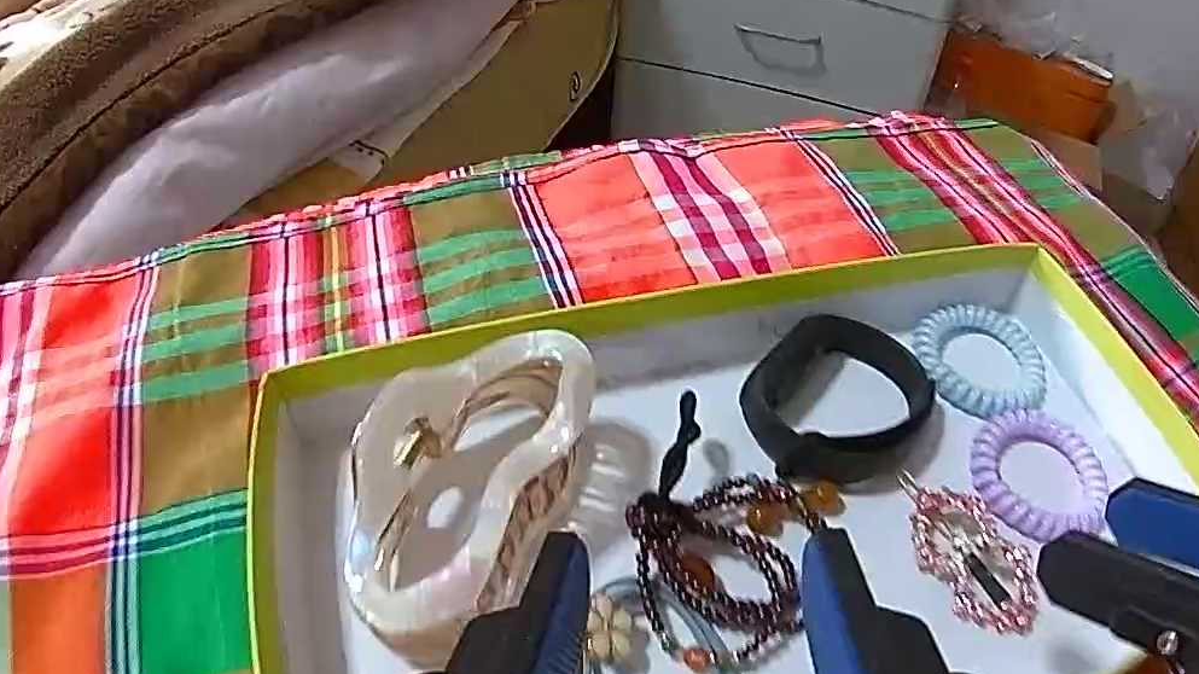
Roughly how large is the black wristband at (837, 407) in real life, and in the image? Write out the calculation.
True size ≈ 5.1 cm
Edges: (776, 346), (894, 463)
Size in the image = sqrt((894 - 776)^2 + (463 - 346)^2) = 166 px
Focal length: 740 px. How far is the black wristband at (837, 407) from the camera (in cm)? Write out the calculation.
Depth = focal length * true size / size in the image = 740 * 5.1 / 166 = 22.7 cm
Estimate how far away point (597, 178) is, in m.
0.29
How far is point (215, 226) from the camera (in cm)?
40.3
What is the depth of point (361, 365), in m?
0.20
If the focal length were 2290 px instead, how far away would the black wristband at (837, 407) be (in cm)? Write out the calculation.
Depth = focal length * true size / size in the image = 2290 * 5.1 / 166 = 70.4 cm
